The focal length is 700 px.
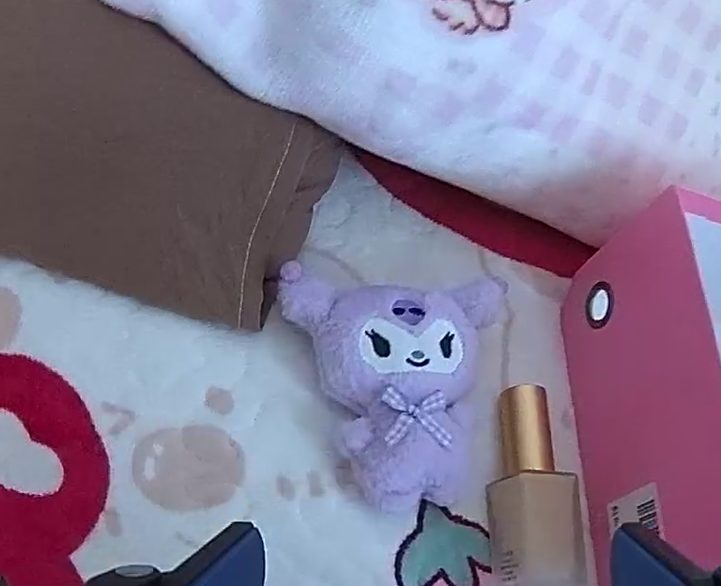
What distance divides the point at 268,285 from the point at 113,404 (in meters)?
0.093

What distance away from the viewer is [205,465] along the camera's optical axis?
0.934 feet

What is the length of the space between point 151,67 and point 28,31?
0.055 meters

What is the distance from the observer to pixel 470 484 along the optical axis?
1.055 feet

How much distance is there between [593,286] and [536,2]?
160mm

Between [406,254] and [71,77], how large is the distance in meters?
0.193

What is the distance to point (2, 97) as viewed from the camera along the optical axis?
0.829 feet

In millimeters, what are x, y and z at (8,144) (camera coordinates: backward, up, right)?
(-261, 64, -146)

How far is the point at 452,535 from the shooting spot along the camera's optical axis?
306 millimetres

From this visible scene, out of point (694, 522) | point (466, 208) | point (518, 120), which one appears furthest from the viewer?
point (466, 208)

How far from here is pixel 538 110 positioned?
303mm

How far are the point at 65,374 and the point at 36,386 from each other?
14 mm

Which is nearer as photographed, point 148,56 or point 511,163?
point 148,56

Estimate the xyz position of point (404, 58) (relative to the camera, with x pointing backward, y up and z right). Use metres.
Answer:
(-0.267, 0.093, 0.016)

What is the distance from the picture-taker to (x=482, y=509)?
0.318 metres

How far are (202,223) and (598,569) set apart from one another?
250mm

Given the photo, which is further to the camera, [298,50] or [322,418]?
[322,418]

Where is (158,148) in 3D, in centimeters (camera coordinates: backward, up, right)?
(-27.9, 6.1, -8.4)

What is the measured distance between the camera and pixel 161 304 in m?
0.305

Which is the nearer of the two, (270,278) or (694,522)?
(694,522)

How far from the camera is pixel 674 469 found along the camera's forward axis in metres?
0.277

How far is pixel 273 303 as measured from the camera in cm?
33.2

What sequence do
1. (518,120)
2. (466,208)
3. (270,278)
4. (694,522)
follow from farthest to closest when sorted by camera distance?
(466,208), (270,278), (518,120), (694,522)
